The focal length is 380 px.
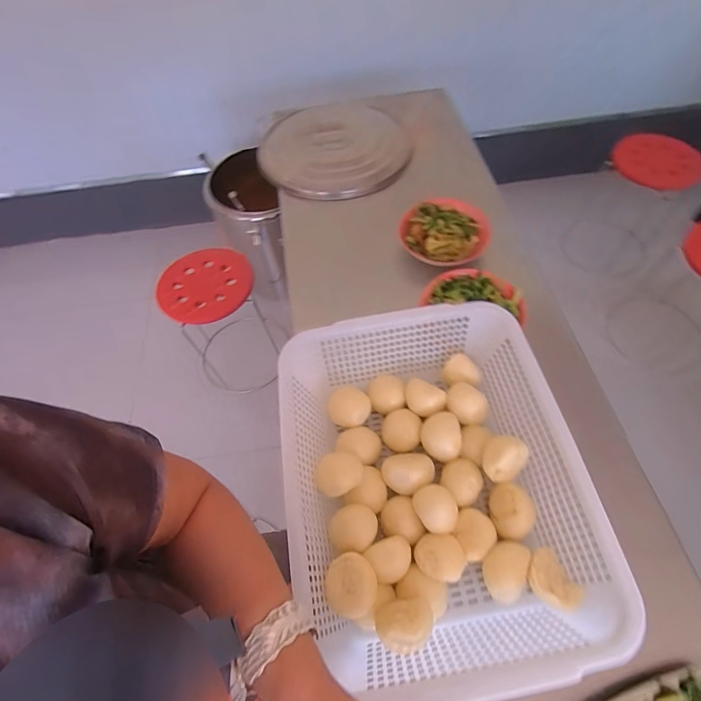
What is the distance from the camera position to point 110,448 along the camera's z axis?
0.227 meters

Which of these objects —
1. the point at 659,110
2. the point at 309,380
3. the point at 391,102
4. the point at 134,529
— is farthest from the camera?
the point at 659,110

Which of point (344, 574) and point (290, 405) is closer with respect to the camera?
point (344, 574)

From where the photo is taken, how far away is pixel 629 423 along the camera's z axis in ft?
4.887

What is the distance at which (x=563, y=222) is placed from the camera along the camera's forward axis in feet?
6.090

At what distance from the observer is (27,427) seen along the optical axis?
17.8 centimetres

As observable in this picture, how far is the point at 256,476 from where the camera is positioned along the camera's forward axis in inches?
53.63

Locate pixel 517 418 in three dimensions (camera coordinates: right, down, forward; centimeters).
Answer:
(25.6, 10.5, 57.3)

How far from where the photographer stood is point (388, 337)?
62.8 centimetres

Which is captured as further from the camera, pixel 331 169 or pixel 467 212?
pixel 331 169

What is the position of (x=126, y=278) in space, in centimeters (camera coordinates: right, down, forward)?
(-113.5, -35.9, 201.9)

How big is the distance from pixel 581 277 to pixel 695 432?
2.781ft

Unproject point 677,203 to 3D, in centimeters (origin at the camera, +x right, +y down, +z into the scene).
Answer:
(140.3, -62.6, 162.3)

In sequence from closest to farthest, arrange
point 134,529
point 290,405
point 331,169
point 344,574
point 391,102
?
point 134,529
point 344,574
point 290,405
point 331,169
point 391,102

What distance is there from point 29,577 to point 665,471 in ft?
6.003

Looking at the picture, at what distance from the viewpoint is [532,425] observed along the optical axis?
0.540 m

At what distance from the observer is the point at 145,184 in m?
1.850

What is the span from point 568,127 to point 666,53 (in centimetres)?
39.8

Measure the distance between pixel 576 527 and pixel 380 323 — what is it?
1.260 feet

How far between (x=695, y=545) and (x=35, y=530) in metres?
1.801

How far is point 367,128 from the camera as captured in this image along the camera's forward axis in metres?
1.062

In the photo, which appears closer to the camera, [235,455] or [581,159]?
[235,455]

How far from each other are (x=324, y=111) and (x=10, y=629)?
1233mm
